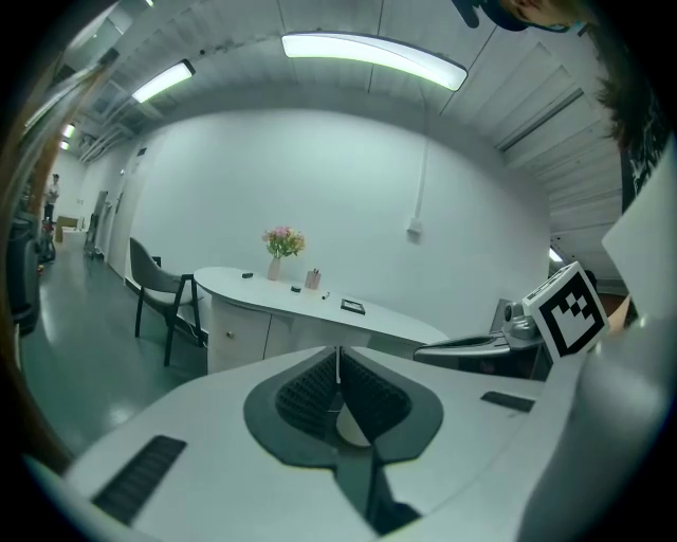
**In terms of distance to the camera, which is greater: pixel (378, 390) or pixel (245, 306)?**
pixel (245, 306)

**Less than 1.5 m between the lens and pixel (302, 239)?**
Yes

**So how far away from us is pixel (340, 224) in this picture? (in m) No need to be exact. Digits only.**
1.07

